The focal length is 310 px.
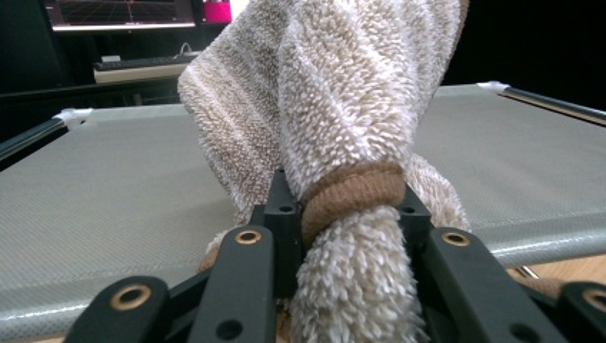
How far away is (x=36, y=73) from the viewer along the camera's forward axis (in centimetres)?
117.0

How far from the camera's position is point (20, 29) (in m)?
1.114

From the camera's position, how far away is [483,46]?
1.221m

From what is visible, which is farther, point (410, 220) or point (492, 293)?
point (410, 220)

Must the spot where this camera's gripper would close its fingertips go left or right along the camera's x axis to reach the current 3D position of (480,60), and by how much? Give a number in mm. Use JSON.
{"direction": "right", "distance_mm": 706}

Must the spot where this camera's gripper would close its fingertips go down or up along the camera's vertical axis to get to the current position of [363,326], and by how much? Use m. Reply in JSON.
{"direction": "down", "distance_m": 0.024}

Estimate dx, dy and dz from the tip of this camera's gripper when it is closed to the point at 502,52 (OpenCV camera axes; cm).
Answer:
(74.2, -46.4, 105.4)

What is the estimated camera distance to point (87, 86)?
902 millimetres

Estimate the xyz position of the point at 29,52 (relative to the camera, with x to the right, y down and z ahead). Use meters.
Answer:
(-1.016, -0.445, 1.141)

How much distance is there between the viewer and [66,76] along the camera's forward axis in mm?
1163

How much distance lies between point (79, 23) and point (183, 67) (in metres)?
0.428

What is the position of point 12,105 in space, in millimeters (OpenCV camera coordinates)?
(-767, -177, 812)

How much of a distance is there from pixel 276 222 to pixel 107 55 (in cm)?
161.6

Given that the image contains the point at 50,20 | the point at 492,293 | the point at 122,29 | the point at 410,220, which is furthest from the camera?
the point at 122,29

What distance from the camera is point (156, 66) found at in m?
1.215

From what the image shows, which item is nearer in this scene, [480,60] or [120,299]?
[120,299]

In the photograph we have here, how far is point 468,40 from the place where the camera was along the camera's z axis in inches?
50.00

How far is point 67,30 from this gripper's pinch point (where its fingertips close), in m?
1.487

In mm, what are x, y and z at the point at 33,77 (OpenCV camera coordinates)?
(-1036, -362, 1181)

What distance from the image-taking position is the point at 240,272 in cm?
6.2

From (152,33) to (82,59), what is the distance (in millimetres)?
320

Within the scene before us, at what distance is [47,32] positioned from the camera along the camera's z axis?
1098mm

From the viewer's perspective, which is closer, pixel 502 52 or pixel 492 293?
pixel 492 293

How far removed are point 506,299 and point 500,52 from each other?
1.410 meters

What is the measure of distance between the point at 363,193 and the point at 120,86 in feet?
3.619

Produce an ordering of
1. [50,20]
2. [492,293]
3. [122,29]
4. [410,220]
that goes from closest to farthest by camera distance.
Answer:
1. [492,293]
2. [410,220]
3. [50,20]
4. [122,29]

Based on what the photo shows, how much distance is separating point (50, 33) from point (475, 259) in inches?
58.92
